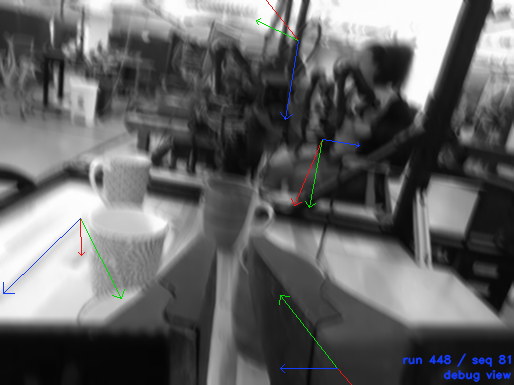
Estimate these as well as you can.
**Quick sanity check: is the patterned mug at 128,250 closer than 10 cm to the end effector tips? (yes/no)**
No

